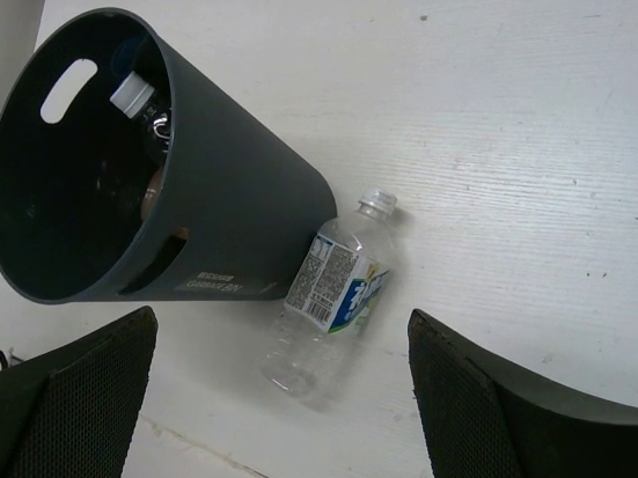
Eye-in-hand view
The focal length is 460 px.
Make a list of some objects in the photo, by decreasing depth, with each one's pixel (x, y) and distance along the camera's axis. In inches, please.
clear plastic bottle: [332, 296]; 15.1 in
clear plastic bottle: [134, 96]; 13.5 in

